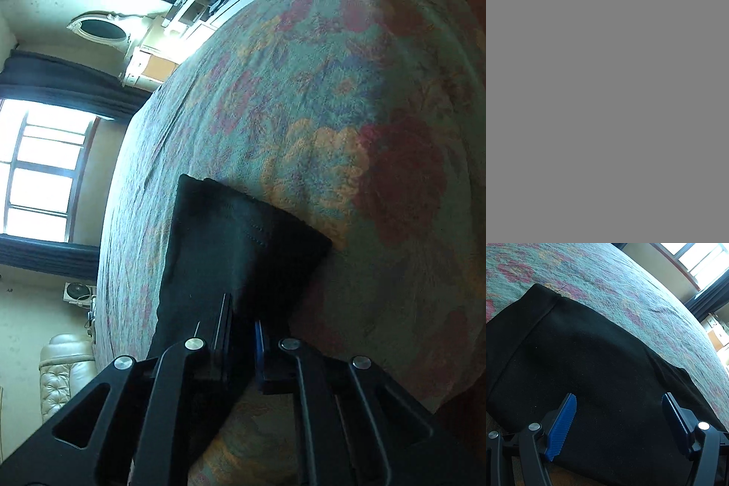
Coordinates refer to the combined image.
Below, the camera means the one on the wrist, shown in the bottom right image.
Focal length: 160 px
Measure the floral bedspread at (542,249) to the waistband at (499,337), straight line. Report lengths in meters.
0.342 m

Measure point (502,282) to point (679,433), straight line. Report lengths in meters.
0.280 m

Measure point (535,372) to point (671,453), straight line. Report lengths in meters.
0.186 m

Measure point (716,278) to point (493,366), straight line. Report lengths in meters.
3.673 m

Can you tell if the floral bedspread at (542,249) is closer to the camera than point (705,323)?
Yes

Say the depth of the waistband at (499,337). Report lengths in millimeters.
119 mm

